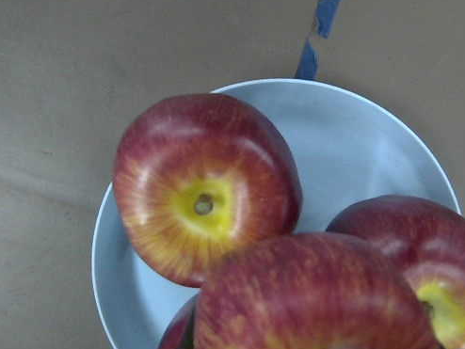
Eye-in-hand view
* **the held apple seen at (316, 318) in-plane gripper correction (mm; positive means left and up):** (0, 27)
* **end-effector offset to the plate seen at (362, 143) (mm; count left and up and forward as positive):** (-34, 64, 64)
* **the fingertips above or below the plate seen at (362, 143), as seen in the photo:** below
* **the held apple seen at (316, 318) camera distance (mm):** 107
